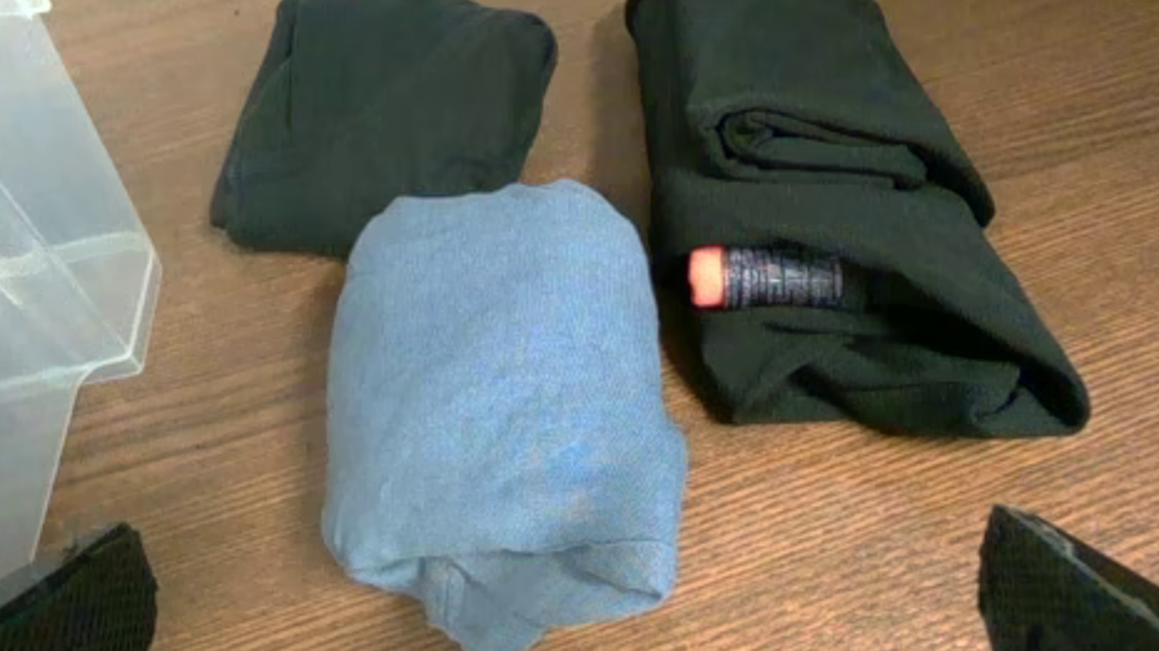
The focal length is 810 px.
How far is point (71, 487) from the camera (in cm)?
26.1
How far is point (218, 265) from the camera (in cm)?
32.4
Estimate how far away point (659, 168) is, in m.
0.282
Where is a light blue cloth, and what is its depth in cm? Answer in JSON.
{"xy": [504, 477], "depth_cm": 18.3}
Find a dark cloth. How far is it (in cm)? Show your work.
Location: (405, 73)
Opposite edges: (249, 92), (521, 166)
Apparent span = sqrt((521 - 249)^2 + (166 - 92)^2) = 282 px
Physical span: about 10.9 cm
Depth = focal length * physical span / apparent span = 810 * 10.9 / 282 = 31.3 cm
